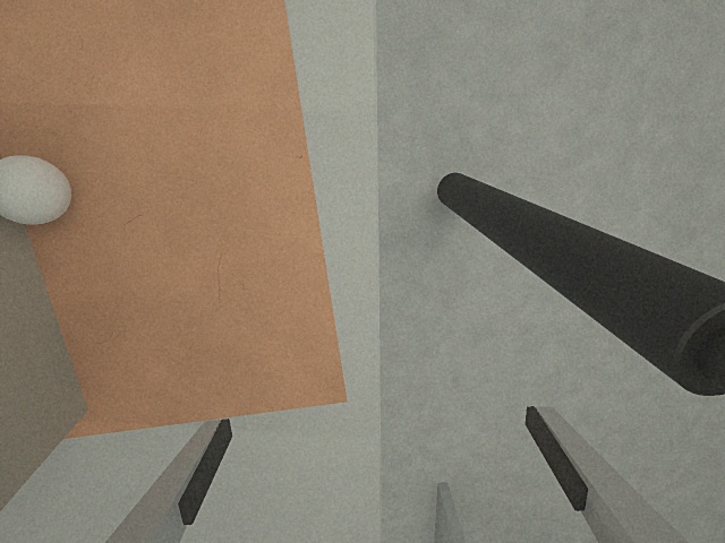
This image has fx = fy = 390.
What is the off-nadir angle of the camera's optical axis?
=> 21°
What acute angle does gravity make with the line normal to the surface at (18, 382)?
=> 90°
